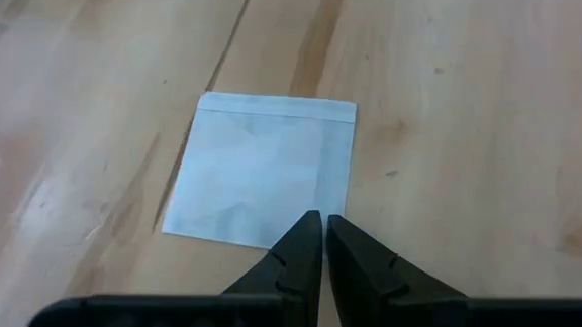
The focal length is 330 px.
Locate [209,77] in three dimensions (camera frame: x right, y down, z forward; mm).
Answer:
(-35, -37, 143)

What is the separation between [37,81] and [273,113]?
0.115 m

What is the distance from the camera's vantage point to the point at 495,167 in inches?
4.51

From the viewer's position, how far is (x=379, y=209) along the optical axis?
0.113 m

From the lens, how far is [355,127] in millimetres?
126

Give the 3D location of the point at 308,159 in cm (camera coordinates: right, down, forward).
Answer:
(0.7, -0.1, 12.2)

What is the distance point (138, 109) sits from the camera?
5.52 inches

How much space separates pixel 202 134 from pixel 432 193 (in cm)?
9.0

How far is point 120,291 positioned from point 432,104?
0.436 ft

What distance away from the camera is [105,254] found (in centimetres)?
11.7

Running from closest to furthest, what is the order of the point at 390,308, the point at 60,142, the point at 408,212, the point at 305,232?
the point at 390,308, the point at 305,232, the point at 408,212, the point at 60,142

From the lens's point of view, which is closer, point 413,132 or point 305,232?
point 305,232

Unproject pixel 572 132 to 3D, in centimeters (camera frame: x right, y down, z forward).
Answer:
(10.1, -1.1, 11.6)

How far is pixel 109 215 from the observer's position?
0.123 m

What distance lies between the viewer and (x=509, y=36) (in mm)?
134

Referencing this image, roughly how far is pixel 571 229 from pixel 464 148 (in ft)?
0.134

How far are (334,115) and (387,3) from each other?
62mm

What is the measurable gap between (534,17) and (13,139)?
0.228 metres

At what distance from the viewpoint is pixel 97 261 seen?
0.117 m

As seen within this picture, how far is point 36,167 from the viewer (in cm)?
13.5

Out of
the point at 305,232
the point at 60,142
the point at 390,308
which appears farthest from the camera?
the point at 60,142

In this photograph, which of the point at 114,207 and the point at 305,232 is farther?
the point at 114,207

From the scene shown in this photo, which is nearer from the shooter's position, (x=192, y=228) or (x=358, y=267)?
(x=358, y=267)
